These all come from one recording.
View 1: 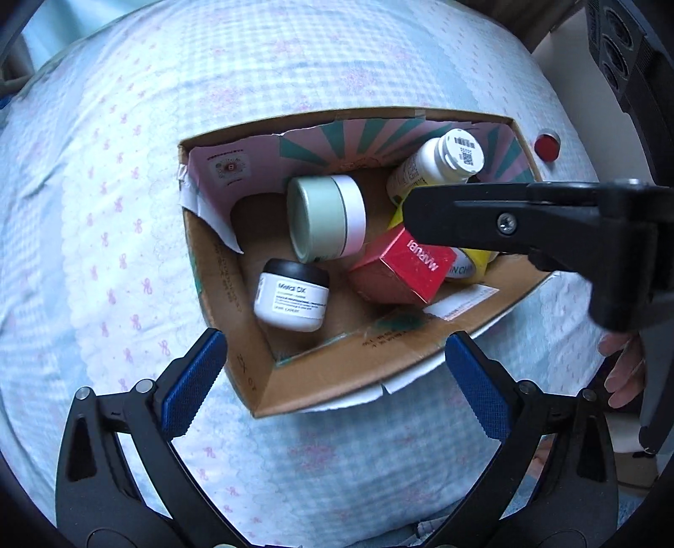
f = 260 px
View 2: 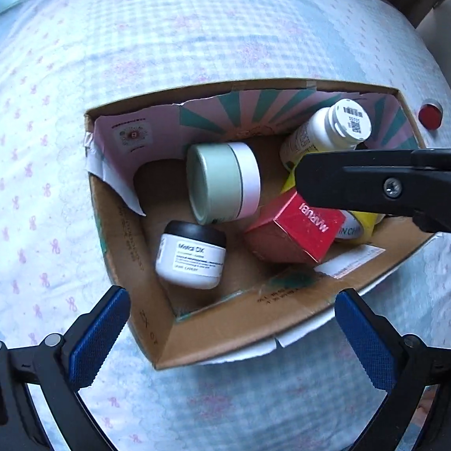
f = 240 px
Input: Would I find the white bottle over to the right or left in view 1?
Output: Right.
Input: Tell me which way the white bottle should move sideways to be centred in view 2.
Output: Left.
